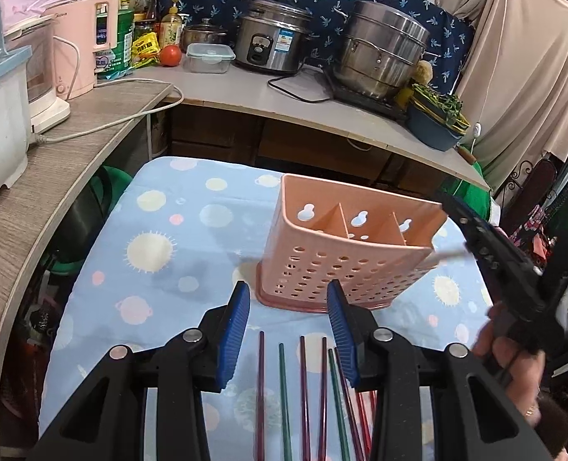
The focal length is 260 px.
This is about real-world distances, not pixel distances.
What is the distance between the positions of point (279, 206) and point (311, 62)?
1072mm

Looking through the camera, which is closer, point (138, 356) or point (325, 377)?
point (138, 356)

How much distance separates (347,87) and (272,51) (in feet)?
0.880

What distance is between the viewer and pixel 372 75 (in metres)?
0.658

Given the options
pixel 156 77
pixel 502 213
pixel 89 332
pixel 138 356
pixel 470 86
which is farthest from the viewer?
pixel 502 213

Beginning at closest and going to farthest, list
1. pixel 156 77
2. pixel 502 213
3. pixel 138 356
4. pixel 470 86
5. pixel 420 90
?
pixel 138 356, pixel 156 77, pixel 420 90, pixel 470 86, pixel 502 213

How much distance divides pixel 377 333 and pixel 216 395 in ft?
0.681

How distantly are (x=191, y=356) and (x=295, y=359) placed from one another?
0.211 m

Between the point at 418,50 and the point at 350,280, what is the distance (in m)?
0.795

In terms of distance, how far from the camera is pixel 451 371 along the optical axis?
0.179 ft

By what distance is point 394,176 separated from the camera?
84.3 cm

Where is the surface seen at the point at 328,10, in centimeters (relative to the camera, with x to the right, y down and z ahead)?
(17.8, -89.0, 74.6)

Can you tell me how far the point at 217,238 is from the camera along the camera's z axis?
0.333 metres

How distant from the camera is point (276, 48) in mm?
660

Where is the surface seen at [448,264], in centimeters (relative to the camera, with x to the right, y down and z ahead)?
(30.6, 6.7, 40.6)

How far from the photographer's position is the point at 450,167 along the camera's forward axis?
0.667 m

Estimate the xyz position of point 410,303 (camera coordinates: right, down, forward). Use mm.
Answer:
(183, 107, 330)

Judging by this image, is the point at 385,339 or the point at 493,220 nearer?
the point at 385,339

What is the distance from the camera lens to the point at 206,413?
192 mm

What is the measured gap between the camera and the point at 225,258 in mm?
316

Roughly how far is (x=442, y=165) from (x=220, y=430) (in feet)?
2.664

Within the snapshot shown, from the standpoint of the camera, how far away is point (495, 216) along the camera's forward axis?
909 mm

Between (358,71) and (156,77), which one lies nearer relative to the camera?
(156,77)
